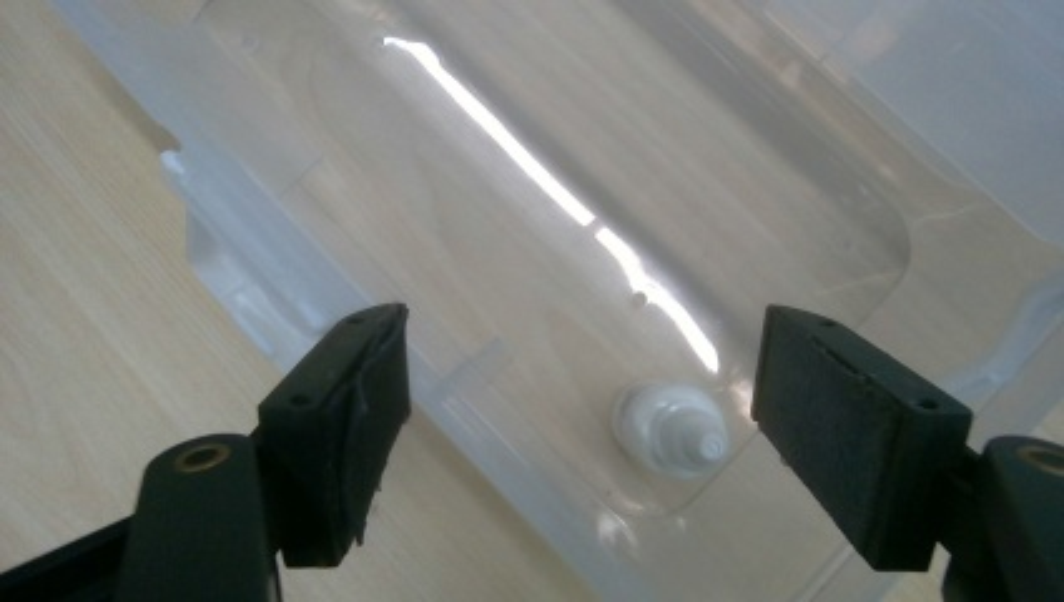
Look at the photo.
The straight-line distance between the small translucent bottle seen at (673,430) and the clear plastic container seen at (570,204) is 104mm.
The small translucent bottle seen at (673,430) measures 45mm across.
